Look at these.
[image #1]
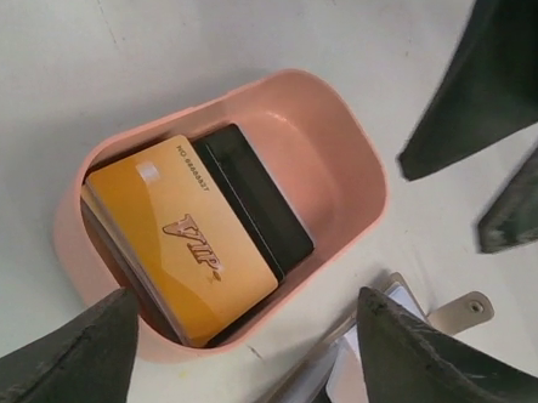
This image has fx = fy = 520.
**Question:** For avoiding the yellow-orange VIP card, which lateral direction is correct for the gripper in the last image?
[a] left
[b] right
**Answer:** b

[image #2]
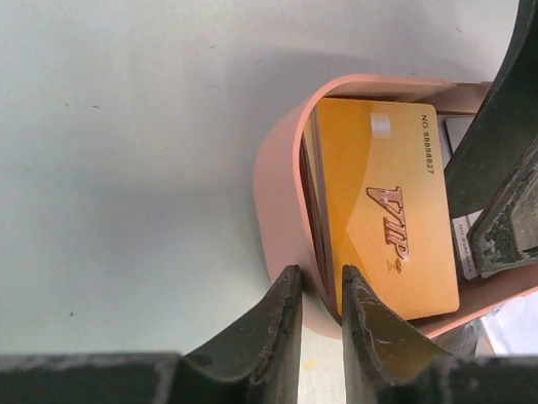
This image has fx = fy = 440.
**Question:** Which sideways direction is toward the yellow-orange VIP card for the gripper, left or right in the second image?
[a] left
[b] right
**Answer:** b

